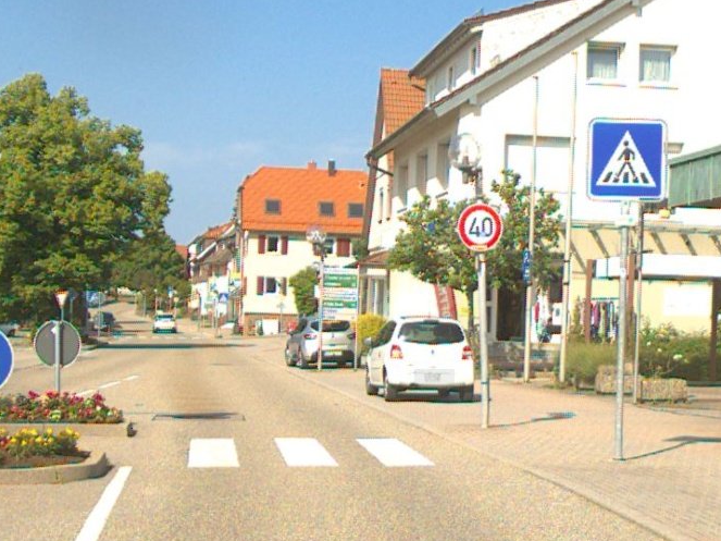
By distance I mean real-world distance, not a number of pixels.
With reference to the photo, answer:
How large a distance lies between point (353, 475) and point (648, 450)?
419cm

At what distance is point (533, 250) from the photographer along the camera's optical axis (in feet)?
134

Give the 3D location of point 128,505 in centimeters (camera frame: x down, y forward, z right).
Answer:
(179, 1410, -185)

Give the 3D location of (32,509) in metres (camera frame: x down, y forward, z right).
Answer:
(1.77, 13.72, -2.55)

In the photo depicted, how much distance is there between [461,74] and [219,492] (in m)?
37.5

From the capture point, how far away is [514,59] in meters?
46.8

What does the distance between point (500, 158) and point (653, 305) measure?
564 centimetres

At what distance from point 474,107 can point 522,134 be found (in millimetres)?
1494

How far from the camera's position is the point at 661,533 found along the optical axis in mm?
12102

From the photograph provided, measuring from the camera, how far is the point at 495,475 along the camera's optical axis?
16.8 m

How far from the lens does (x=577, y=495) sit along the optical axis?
579 inches

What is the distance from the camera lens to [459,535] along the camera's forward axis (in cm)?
1226

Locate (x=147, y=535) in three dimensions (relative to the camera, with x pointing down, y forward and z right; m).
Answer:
(1.74, 12.12, -1.47)

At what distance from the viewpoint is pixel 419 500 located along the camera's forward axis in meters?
14.5

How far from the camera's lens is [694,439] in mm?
20811

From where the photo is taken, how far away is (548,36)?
154 feet

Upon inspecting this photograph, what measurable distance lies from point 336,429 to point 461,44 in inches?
1109
